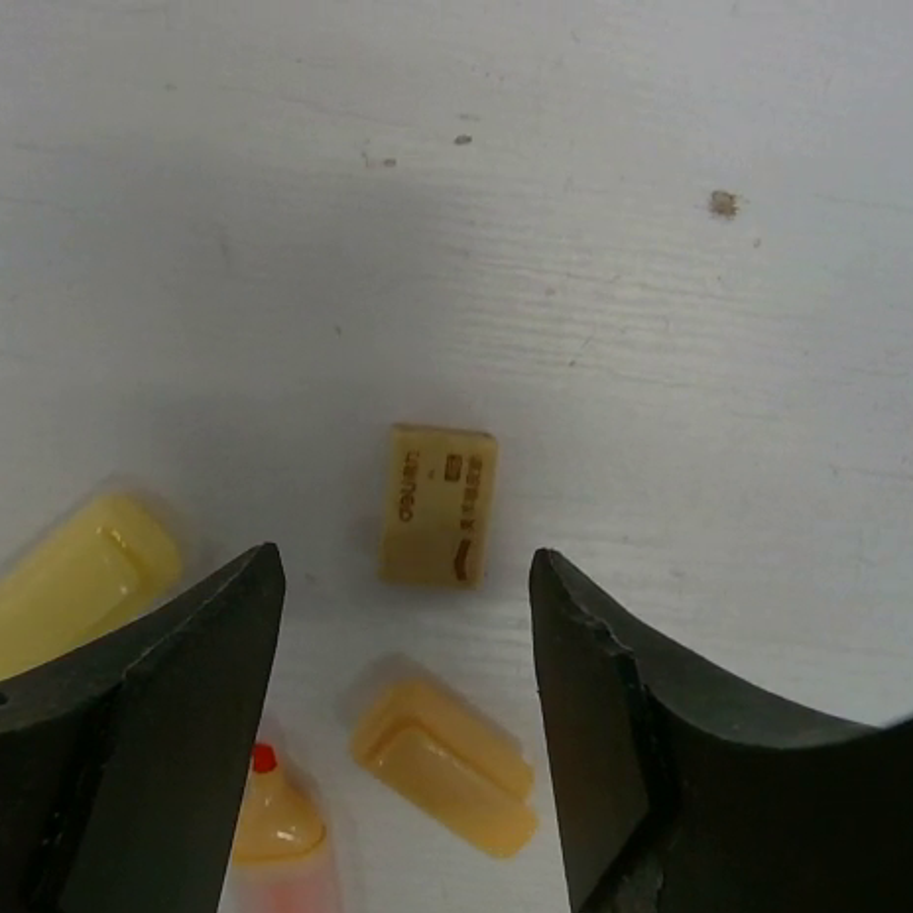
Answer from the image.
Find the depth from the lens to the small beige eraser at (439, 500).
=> approx. 157 mm
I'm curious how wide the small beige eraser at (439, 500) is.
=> approx. 21 mm
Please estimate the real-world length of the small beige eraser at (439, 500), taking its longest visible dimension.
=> approx. 32 mm
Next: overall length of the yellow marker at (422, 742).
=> approx. 45 mm
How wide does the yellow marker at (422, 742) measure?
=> approx. 23 mm
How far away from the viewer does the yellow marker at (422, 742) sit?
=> approx. 167 mm
